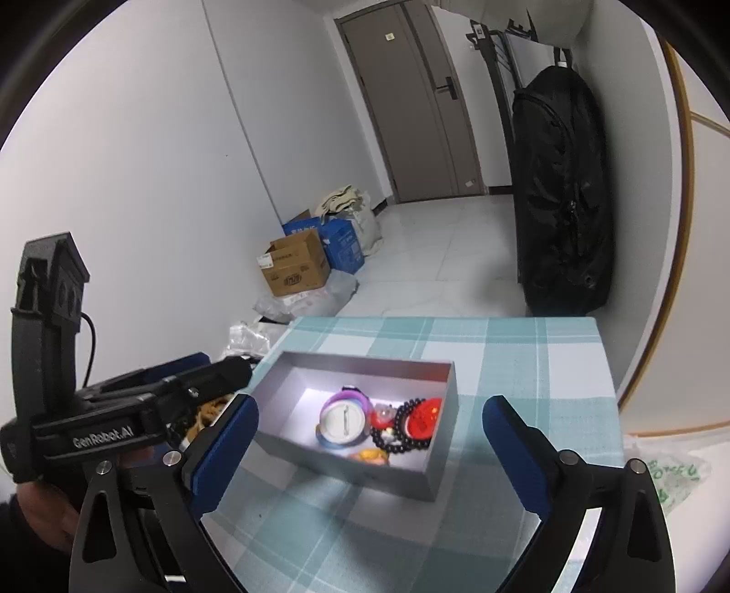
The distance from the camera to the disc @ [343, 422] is 24 centimetres.
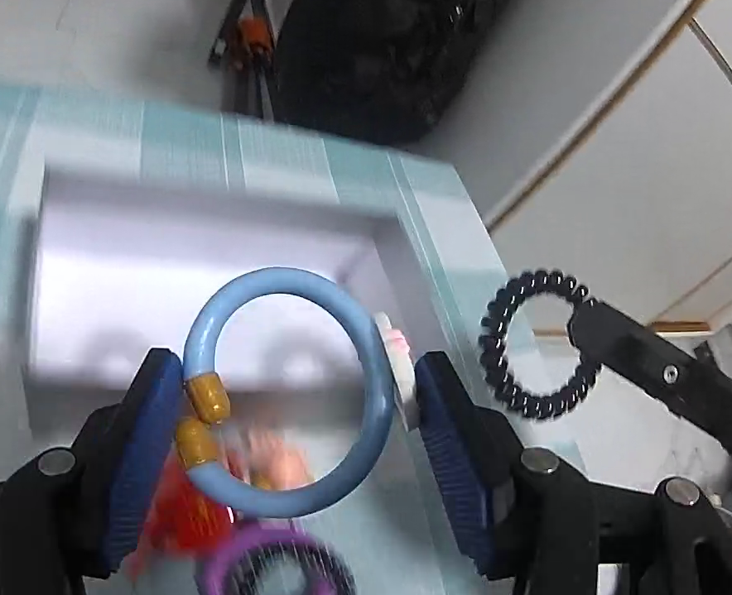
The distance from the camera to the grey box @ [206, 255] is 25 centimetres.
